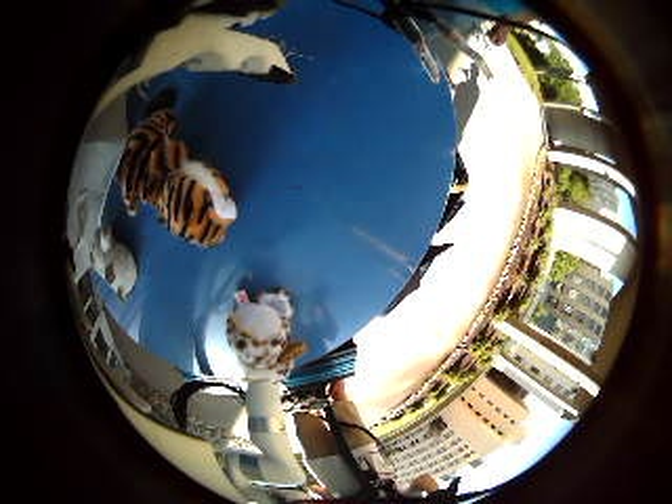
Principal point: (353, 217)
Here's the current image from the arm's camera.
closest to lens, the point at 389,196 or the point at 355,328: The point at 389,196
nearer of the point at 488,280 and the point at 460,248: The point at 460,248
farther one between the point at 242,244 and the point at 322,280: The point at 322,280
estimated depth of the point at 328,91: 16.7 cm
